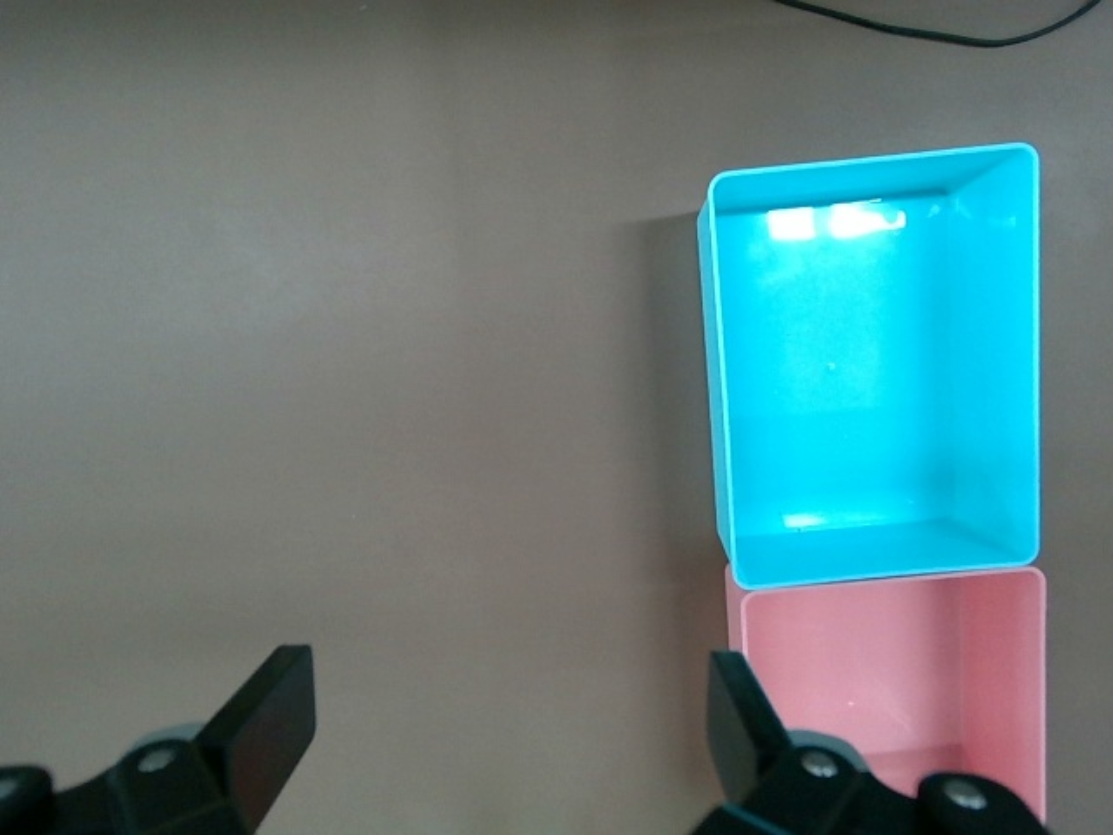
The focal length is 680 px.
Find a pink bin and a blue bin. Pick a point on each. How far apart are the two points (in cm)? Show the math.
Pink bin: pixel (917, 668), depth ≈ 63.1 cm
Blue bin: pixel (872, 286), depth ≈ 59.4 cm
Offset in the image plane ≈ 35.9 cm
Depth offset = 63.1 - 59.4 = 3.7 cm
Total distance = √(offset in the image plane² + depth offset²) = √(35.9² + 3.7²) = 36.1 cm
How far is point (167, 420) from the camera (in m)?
0.619
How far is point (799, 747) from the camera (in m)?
0.111
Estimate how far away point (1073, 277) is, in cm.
58.6
